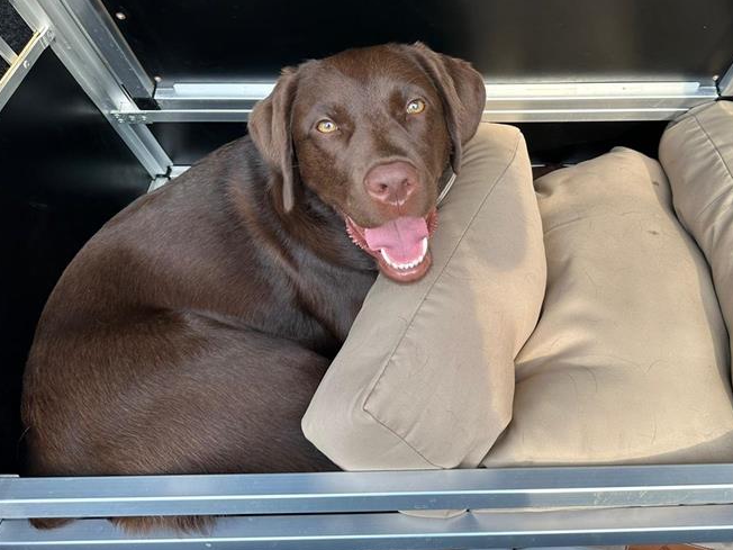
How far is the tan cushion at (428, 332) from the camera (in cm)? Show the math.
Endpoints: (519, 129), (339, 467)
Real size ≈ 28.3 cm
Size in pixels = √((519 − 339)² + (467 − 129)²) = 383 px
Focal length ≈ 550 px
Distance = focal length × real size / size in pixels = 550 × 28.3 / 383 = 40.6 cm
